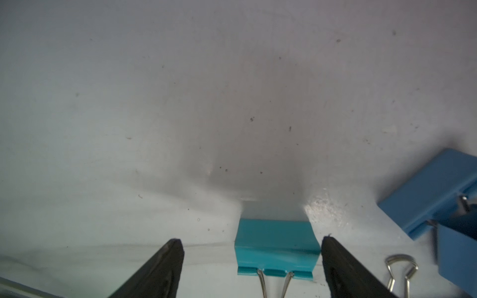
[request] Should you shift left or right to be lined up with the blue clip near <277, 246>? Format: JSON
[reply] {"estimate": "right"}
